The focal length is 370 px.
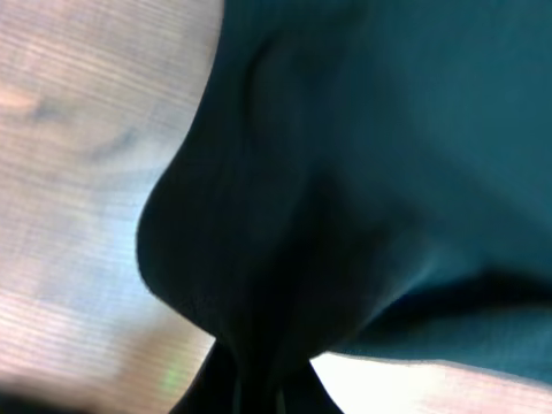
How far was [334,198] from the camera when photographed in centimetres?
16.0

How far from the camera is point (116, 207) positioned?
183 millimetres

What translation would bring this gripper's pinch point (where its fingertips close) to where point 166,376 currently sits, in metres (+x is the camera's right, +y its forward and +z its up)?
(-0.067, 0.142, -0.076)

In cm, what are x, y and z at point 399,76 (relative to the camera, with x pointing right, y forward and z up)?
(4.4, 13.5, 4.7)

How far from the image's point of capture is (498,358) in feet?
0.683

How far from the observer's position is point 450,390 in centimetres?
23.6

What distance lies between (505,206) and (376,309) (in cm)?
7.5

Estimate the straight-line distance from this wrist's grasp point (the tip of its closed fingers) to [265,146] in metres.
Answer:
0.081

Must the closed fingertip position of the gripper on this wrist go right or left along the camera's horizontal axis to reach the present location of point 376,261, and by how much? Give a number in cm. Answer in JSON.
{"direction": "right", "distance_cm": 5.1}

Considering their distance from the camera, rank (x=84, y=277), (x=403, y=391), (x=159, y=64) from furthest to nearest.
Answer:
(x=403, y=391), (x=84, y=277), (x=159, y=64)

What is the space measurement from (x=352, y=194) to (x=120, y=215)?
0.374 ft

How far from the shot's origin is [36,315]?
21.6 centimetres

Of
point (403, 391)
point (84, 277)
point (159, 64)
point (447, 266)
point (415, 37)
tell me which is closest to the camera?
point (415, 37)

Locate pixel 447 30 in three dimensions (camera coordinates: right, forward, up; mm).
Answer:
(59, 130, 61)

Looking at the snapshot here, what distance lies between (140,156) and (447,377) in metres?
0.219

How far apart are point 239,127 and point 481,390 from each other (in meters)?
0.221

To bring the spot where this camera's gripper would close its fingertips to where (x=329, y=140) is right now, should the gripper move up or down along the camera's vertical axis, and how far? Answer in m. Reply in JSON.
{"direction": "up", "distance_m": 0.060}

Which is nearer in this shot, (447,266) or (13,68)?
(13,68)

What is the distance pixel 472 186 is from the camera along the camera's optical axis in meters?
0.159

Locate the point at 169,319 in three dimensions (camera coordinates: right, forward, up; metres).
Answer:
(-0.062, 0.215, -0.065)

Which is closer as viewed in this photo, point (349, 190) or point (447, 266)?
point (349, 190)

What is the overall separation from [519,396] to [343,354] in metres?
0.117

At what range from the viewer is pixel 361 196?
15.9 cm

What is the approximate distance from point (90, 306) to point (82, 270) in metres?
0.025

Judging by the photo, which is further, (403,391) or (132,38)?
(403,391)

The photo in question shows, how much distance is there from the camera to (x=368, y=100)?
13.9 cm

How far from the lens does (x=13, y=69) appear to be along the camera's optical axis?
15.4 centimetres
